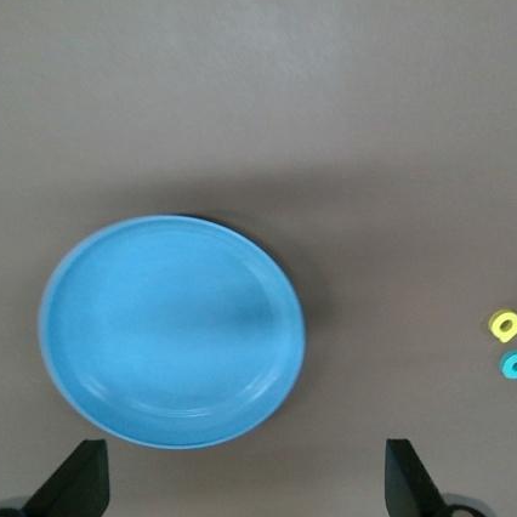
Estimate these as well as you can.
- fingertips → the blue plate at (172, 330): 22.4 centimeters
